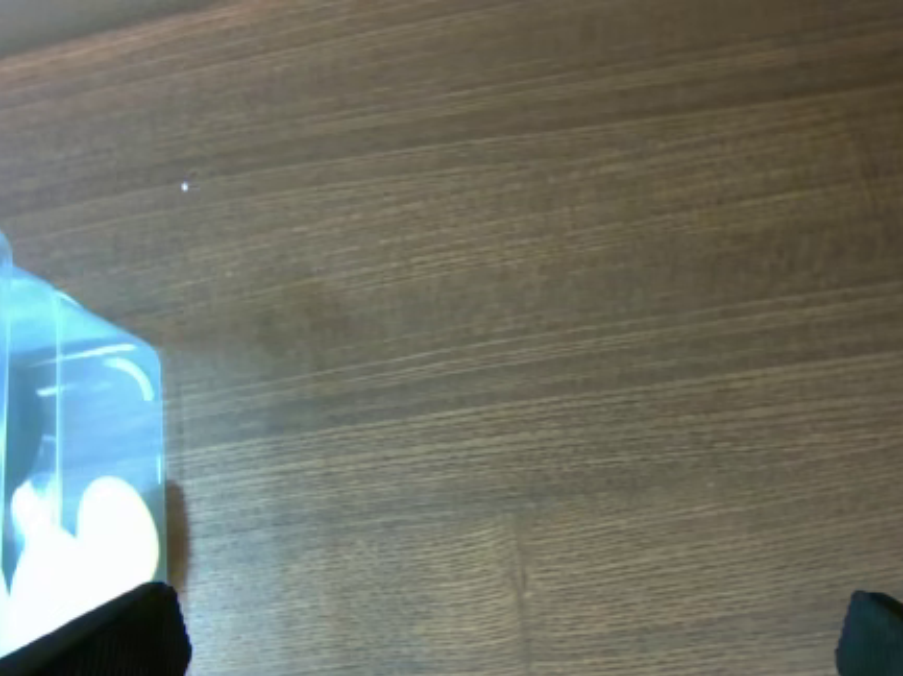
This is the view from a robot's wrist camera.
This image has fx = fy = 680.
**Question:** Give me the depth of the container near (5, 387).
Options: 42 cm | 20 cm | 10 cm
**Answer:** 20 cm

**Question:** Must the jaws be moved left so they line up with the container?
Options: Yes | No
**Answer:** Yes

